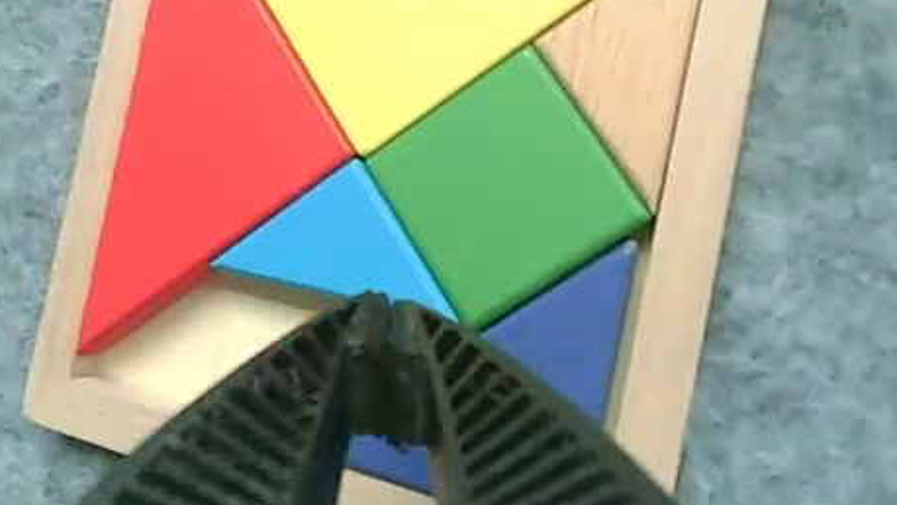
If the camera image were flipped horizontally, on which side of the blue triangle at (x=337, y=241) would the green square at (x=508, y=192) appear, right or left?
Left.
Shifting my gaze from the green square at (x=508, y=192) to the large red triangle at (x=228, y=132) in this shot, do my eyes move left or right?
Left.
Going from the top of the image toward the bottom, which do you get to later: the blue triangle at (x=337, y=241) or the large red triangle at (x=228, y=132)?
The blue triangle.
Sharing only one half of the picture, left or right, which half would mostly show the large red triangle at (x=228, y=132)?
Left.
